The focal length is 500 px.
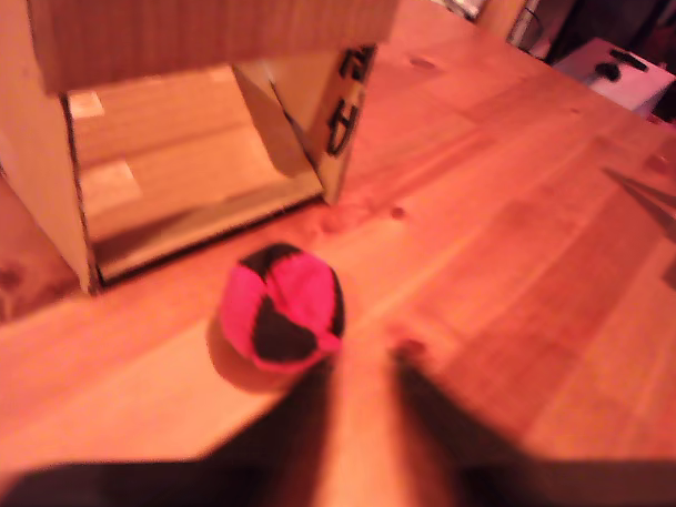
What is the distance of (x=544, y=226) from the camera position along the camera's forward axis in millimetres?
350

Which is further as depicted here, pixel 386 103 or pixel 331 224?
pixel 386 103

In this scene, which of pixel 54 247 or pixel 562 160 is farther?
pixel 562 160

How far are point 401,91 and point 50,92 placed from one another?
1.087 ft

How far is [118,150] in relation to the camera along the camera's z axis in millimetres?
246

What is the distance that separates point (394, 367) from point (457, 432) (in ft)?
0.524

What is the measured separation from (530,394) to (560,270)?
0.342ft

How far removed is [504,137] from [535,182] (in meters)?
0.060

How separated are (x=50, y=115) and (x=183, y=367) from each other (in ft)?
0.366

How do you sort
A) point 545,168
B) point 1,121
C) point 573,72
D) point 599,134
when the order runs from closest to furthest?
point 1,121
point 545,168
point 599,134
point 573,72

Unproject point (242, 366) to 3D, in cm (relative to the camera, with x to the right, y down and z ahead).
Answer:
(-4.3, 5.1, 22.5)

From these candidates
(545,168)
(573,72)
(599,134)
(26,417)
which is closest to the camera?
(26,417)

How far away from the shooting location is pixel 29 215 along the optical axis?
257 millimetres

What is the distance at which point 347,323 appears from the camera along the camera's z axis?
255 millimetres

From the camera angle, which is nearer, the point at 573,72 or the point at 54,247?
the point at 54,247

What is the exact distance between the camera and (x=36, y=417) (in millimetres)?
192

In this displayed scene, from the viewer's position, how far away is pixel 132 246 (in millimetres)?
240

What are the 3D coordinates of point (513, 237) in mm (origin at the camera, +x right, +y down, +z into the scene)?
(117, -10, 333)

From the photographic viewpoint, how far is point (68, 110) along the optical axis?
0.553 feet

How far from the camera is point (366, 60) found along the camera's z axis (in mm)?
252

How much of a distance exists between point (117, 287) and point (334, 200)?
0.135 metres

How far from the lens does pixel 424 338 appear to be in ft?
0.849

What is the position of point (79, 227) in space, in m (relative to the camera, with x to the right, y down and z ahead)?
(-0.105, -0.010, 0.205)
